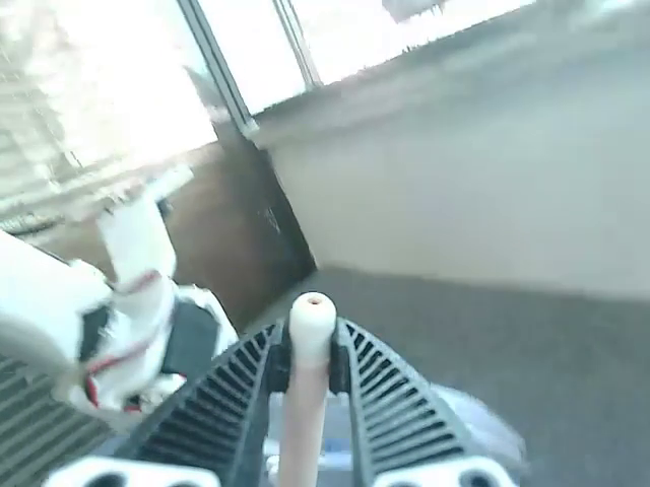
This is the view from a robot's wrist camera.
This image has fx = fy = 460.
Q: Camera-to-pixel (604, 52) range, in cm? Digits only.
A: 37.1
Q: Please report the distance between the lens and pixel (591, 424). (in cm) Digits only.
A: 36.2
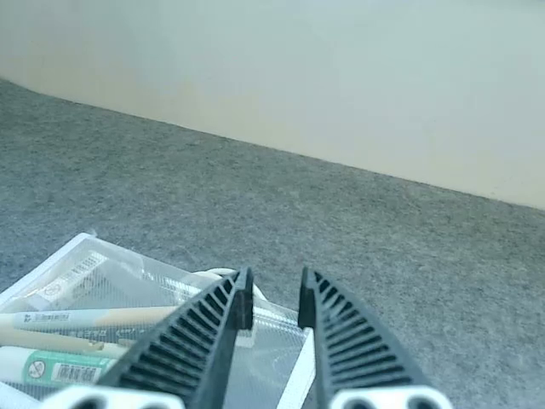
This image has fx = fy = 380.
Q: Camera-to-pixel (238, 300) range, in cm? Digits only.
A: 11.6
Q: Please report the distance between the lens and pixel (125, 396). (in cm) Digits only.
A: 7.2
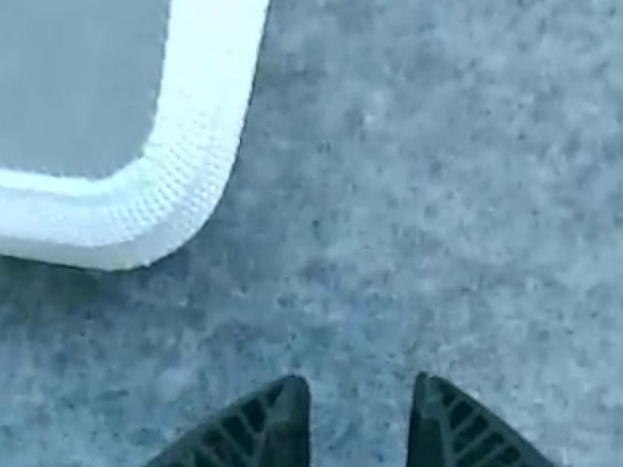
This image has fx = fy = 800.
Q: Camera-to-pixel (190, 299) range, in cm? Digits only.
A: 14.5
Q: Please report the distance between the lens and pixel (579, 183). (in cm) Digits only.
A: 13.6
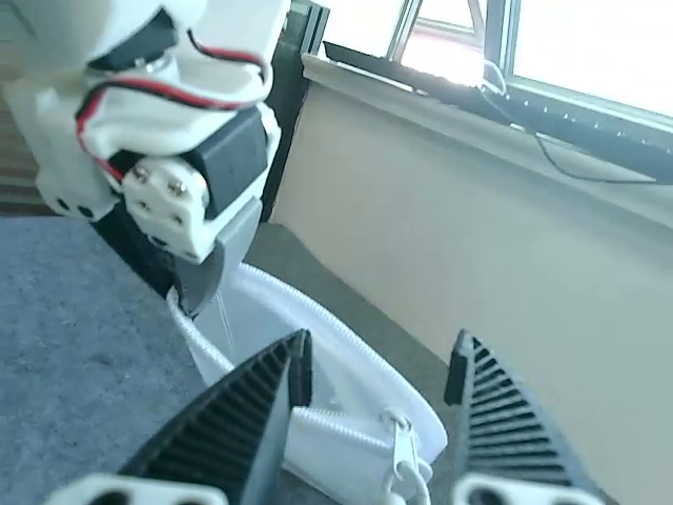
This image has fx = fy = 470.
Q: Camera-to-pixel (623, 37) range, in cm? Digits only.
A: 70.2
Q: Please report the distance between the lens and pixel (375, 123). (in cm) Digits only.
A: 59.5
